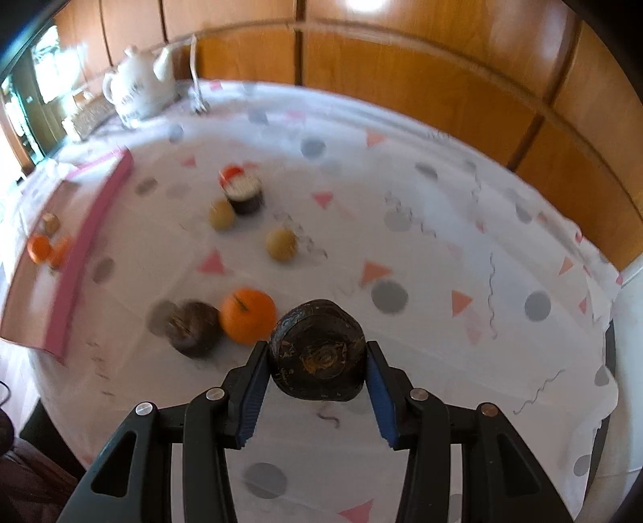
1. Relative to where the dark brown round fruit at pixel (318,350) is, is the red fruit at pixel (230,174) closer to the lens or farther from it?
farther
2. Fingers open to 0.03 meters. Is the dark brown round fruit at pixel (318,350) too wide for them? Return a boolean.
true
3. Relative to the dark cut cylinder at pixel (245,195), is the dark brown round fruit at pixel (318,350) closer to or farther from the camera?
closer
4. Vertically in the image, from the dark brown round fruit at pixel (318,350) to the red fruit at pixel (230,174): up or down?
up
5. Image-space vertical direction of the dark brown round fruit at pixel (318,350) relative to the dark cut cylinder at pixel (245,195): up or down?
down
